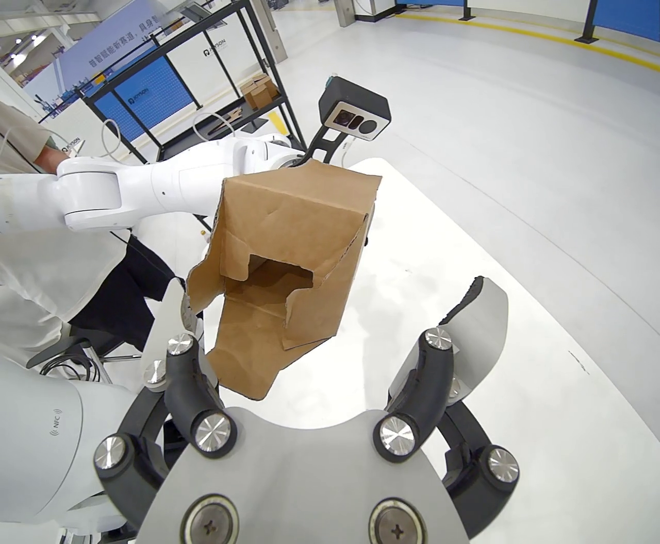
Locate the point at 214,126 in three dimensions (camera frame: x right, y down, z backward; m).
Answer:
(-0.541, -0.771, -1.374)

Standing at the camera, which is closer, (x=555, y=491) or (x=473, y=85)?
(x=555, y=491)

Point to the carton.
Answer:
(288,226)

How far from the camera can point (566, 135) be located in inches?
49.79

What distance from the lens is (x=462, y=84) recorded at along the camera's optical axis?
1858 millimetres

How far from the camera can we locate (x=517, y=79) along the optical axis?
166.1 centimetres

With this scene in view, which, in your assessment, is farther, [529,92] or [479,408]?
[529,92]

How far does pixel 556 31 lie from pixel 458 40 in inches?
32.77

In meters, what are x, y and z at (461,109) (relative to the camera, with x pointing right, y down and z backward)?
(1.080, -1.118, -1.695)

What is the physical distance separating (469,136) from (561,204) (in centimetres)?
71.7

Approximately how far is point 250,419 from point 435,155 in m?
1.852

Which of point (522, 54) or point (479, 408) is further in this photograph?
point (522, 54)

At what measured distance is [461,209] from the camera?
4.199ft

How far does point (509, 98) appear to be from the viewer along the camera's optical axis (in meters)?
1.589

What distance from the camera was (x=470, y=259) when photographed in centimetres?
44.2

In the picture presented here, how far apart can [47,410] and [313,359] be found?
15.29 inches

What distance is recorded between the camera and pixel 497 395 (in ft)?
1.068

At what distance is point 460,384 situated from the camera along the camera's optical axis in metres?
0.079
